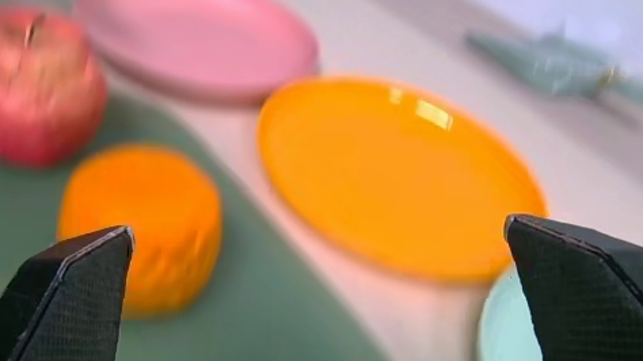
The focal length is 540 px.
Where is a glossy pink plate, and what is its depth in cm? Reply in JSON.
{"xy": [196, 35], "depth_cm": 44.9}
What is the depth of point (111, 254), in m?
0.092
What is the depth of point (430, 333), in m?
0.271
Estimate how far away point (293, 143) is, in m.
0.361
